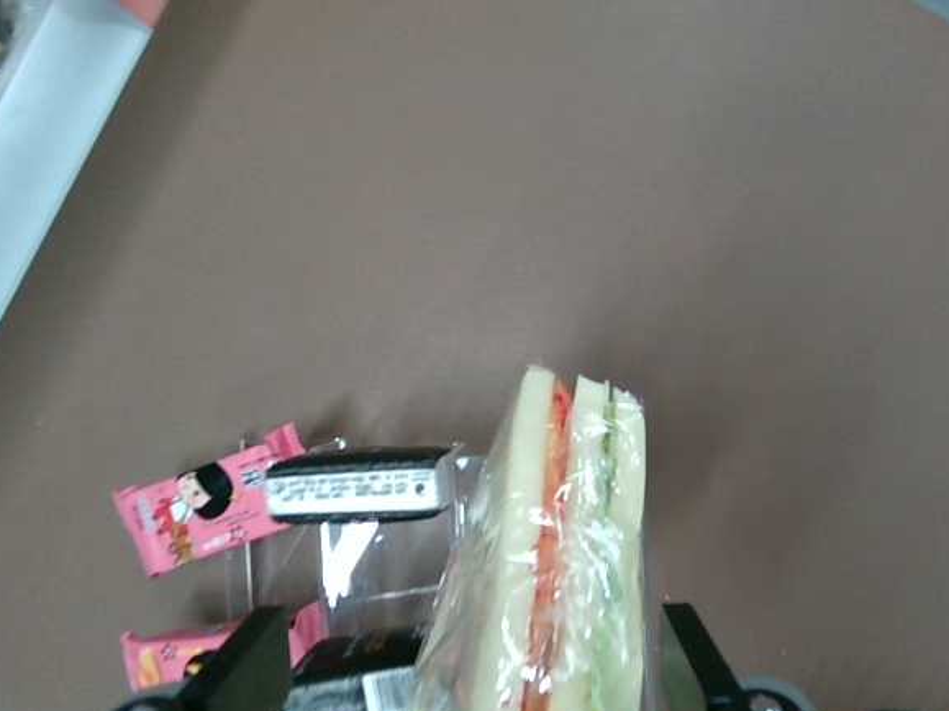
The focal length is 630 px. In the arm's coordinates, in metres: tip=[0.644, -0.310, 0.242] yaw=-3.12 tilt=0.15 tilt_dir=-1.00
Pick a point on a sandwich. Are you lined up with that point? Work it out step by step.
Sandwich: at (546, 624)
Spot straight below the gripper: (491, 584)
Error right in the picture: about 0.016 m
Error up in the picture: about -0.009 m
Picture right, in the arm's axes = (cos(yaw), sin(yaw)) = (cos(-3.12), sin(-3.12)) = (-1.000, -0.022)
Picture up, in the arm's axes = (-sin(yaw), cos(yaw)) = (0.022, -1.000)
Move = error right * picture right + error up * picture up = 0.016 * (-1.000, -0.022) + (-0.009) * (0.022, -1.000) = (-0.016, 0.009) m
Goal = tip + move = (0.644, -0.310) + (-0.016, 0.009) = (0.628, -0.301) m
Length of the move = sqrt((-0.016)^2 + 0.009^2) = 0.018 m
Lined up (within 0.02 m)? 0.018 < 0.02, so yes
